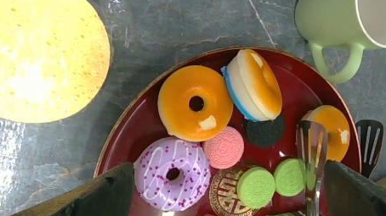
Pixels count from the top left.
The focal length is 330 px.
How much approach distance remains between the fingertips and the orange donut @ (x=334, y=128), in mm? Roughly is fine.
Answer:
150 mm
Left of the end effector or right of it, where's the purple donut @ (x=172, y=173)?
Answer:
left
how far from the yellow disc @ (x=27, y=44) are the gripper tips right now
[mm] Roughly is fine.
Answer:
180 mm
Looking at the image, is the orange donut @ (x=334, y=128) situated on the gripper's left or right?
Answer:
right
